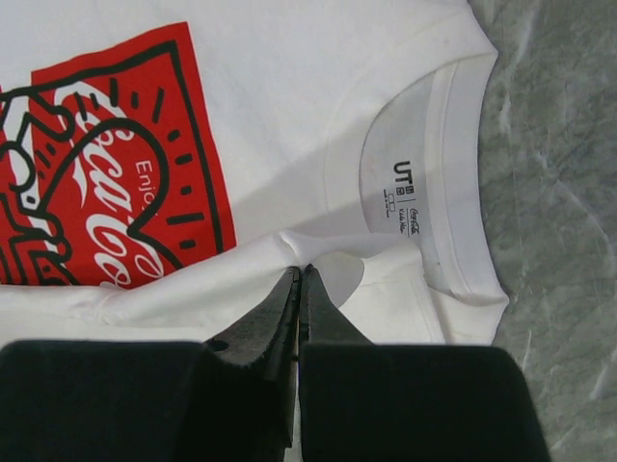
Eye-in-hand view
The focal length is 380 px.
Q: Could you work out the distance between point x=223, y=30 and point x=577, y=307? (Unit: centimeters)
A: about 28.4 centimeters
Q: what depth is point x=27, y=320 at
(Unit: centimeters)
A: about 33.9 centimeters
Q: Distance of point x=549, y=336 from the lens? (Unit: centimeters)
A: about 23.6 centimeters
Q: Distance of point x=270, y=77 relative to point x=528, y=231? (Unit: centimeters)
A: about 18.8 centimeters
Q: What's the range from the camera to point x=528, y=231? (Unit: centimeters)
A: about 22.6 centimeters
